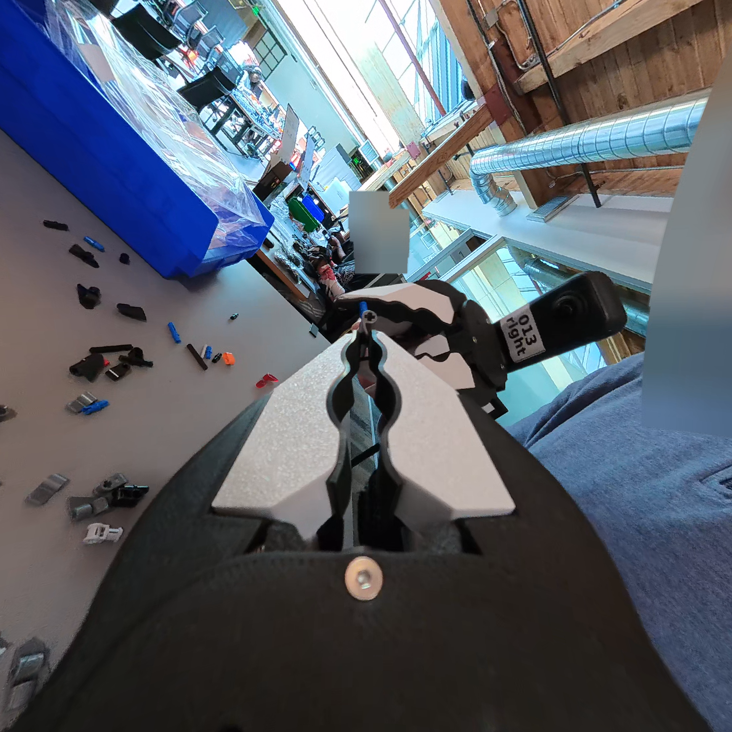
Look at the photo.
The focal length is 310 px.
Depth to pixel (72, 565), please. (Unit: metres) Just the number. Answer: 0.158
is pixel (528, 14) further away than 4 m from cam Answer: no
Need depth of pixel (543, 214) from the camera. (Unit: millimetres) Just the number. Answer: 3539
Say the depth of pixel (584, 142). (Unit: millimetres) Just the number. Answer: 2076
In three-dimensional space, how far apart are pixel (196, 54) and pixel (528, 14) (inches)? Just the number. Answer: 196.6
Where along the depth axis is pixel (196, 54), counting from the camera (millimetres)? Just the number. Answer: 4720
